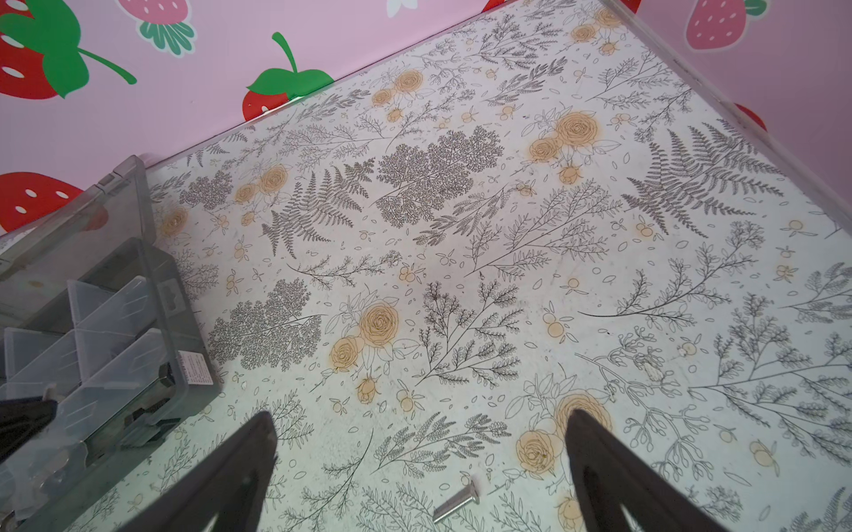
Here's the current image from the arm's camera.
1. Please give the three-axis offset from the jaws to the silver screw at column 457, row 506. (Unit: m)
Right by 0.026 m / down by 0.161 m / forward by 0.058 m.
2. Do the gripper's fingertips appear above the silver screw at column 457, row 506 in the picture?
Yes.
